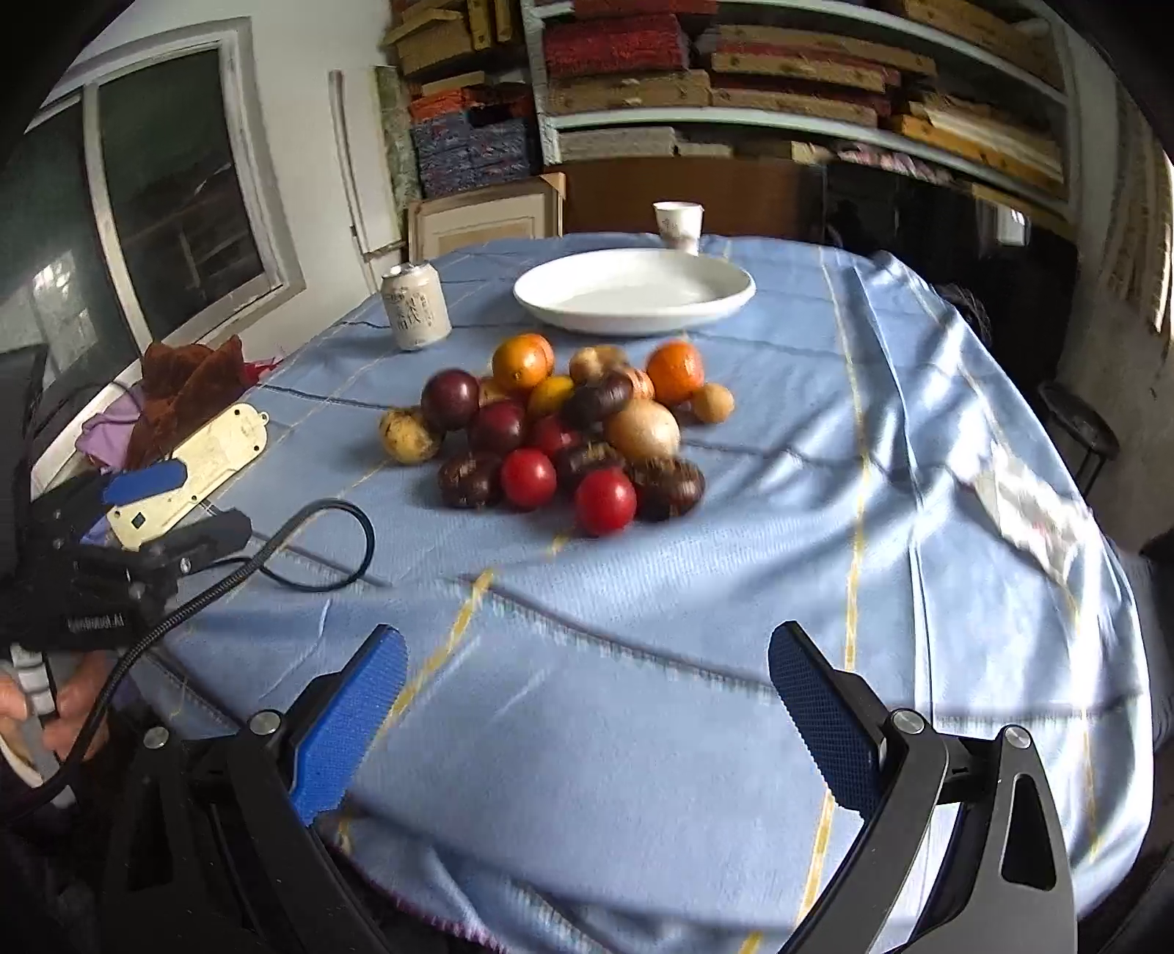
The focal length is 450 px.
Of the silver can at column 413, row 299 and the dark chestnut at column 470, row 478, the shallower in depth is the dark chestnut.
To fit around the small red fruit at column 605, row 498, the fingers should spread 3.0 cm.
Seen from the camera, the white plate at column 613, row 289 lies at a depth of 49.5 cm.
